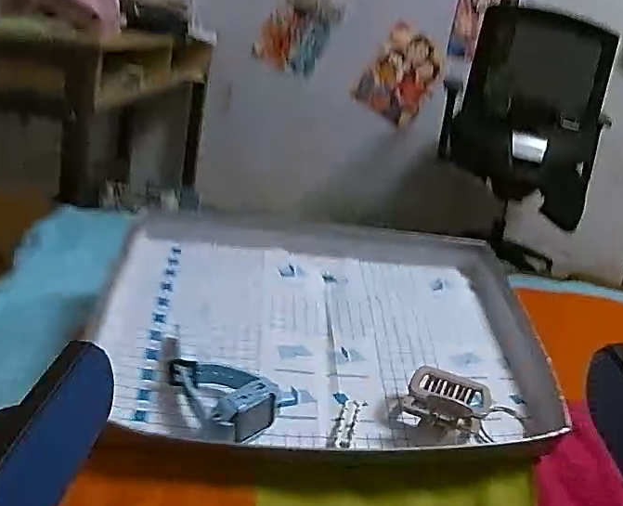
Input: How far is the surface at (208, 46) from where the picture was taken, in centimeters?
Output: 196.3 centimeters
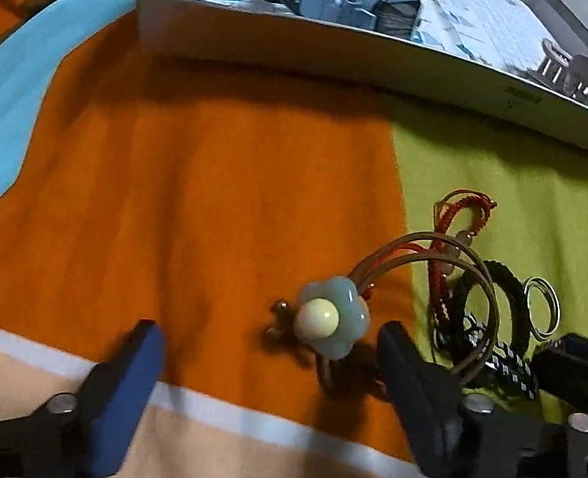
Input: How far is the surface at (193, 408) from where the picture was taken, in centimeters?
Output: 10.2 centimeters
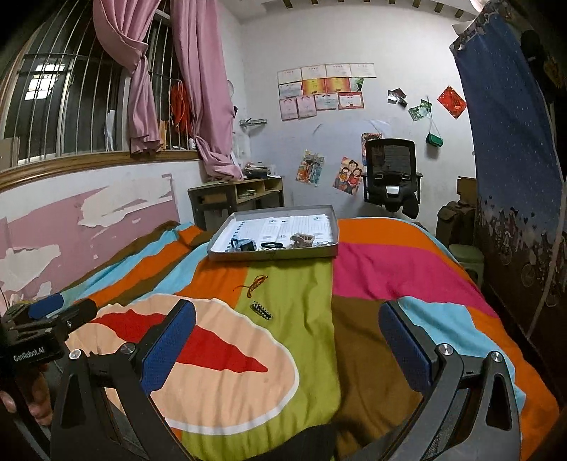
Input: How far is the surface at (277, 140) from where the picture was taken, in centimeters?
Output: 238.7 centimeters
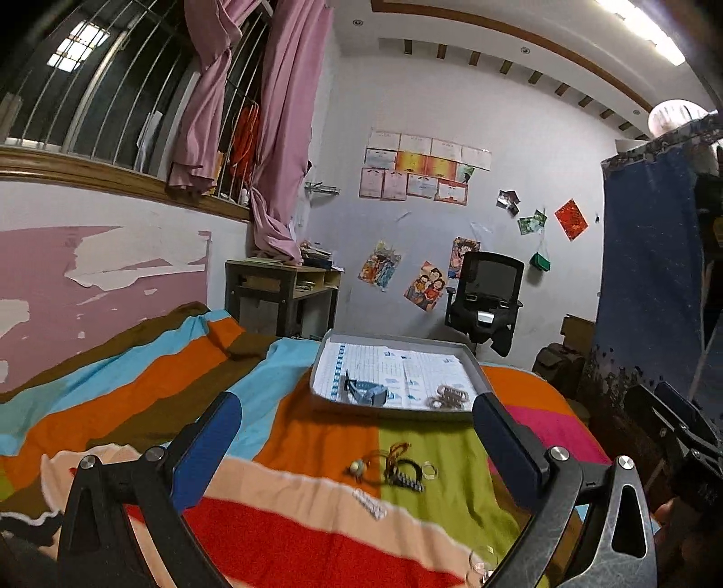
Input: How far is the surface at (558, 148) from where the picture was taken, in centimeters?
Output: 192.6 centimeters
